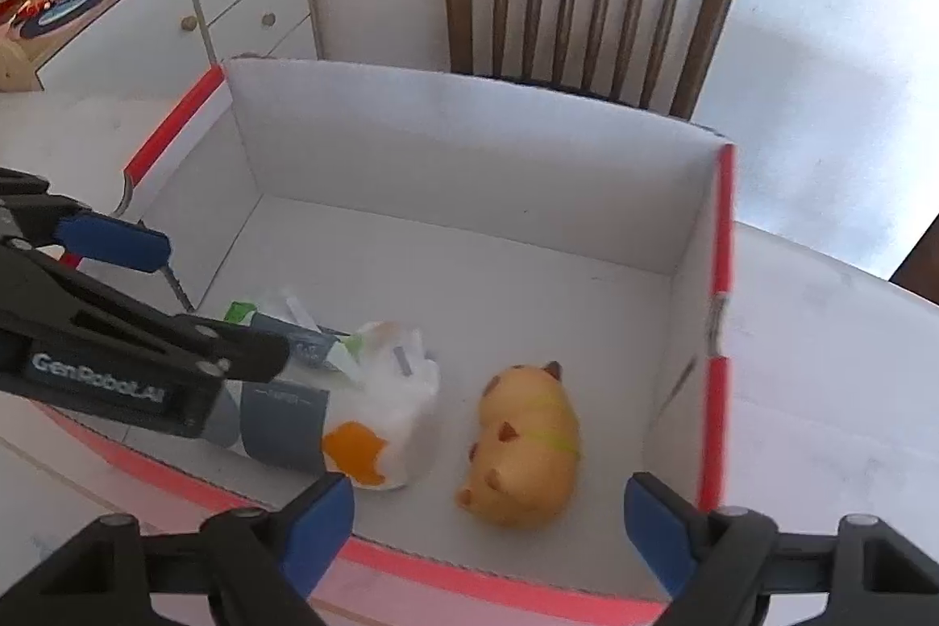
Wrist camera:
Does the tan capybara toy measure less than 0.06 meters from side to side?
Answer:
yes
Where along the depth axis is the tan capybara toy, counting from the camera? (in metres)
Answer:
0.240 meters
